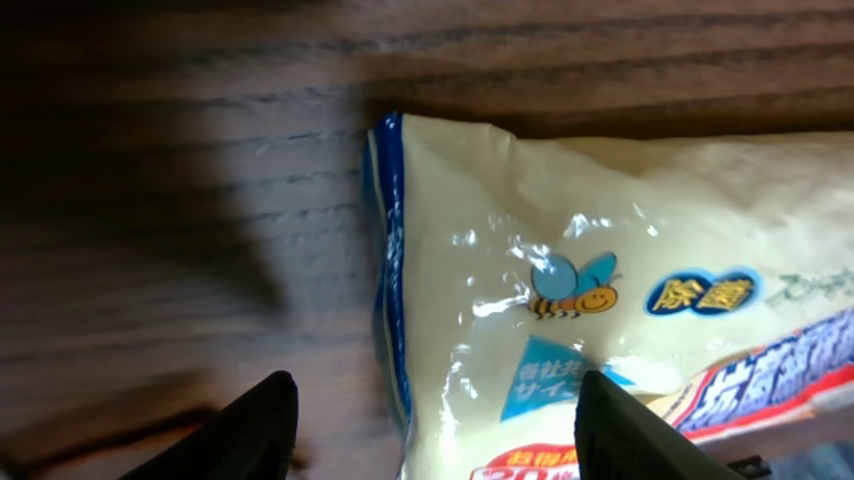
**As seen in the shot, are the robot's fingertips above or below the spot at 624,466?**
Above

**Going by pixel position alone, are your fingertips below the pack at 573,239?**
Yes

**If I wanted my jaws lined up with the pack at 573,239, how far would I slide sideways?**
Right 25 millimetres

